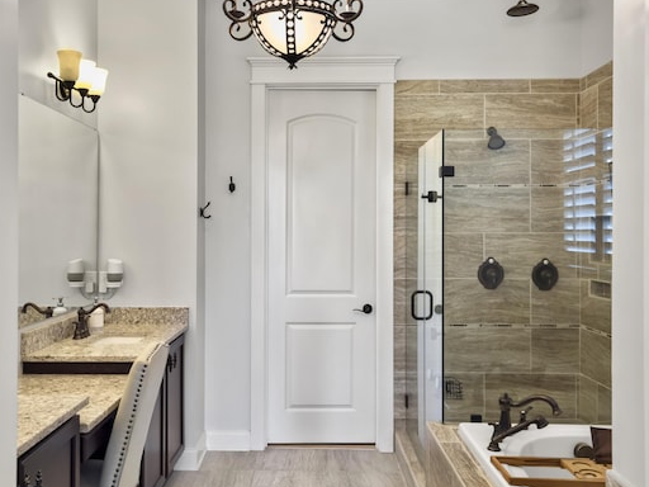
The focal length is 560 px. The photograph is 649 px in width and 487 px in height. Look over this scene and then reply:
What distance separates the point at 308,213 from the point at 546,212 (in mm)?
1444

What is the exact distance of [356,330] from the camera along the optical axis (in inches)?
145

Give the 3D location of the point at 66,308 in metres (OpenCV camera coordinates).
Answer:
(-1.35, 0.34, 2.86)

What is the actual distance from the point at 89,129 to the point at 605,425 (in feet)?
10.3

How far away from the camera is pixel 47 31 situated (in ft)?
8.83

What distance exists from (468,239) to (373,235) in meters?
0.81

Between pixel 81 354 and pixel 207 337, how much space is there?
45.8 inches

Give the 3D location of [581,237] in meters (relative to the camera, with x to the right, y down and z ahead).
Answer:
(1.40, -0.03, 3.08)

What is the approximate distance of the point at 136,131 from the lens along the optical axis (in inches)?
131

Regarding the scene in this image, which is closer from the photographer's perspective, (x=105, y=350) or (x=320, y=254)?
(x=105, y=350)

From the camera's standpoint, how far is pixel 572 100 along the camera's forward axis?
11.9ft

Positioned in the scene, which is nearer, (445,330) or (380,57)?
(445,330)

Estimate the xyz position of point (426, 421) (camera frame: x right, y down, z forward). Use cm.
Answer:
(56, 98, 306)

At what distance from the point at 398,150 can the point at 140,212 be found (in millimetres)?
1674

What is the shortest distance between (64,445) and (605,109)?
324cm

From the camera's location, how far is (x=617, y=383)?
3.42ft

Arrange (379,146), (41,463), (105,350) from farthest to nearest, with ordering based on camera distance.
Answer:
(379,146) → (105,350) → (41,463)

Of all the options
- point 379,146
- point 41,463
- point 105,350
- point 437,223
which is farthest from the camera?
point 379,146

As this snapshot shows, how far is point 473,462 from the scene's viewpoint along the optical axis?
2.21 meters

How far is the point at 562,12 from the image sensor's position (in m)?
3.63

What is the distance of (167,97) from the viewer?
10.9ft

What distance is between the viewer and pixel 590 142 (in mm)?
3055
